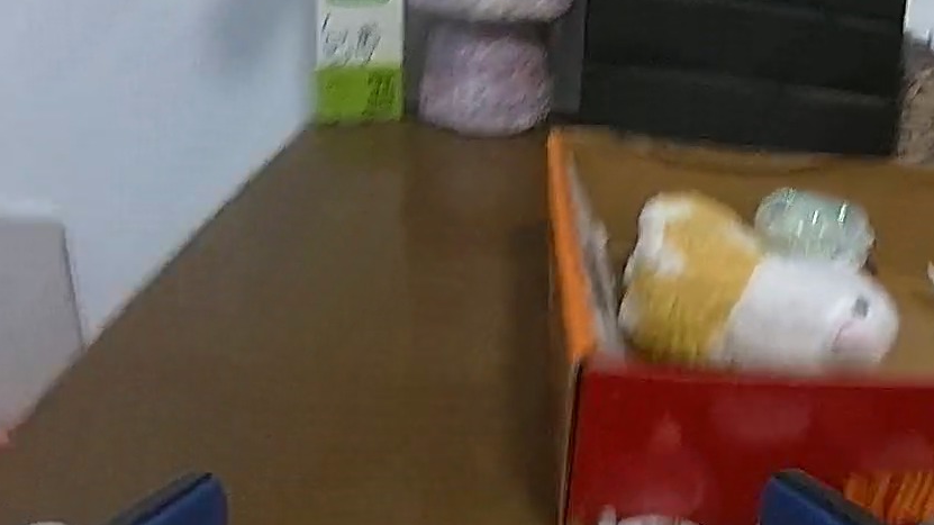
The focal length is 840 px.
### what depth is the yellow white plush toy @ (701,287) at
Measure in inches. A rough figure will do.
It's about 13 in away.

